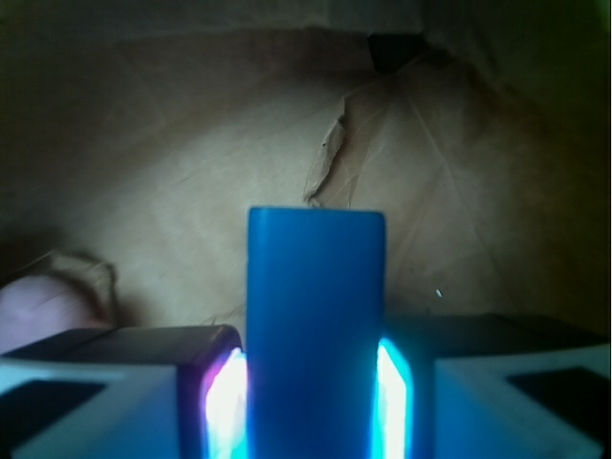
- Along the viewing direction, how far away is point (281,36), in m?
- ~0.113 meters
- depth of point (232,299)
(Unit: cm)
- ~13.3 centimeters
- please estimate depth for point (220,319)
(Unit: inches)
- ~5.2 inches
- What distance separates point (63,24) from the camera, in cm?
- ~7.7 centimeters
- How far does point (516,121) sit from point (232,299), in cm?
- ~12.3 centimeters
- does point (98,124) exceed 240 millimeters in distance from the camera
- no
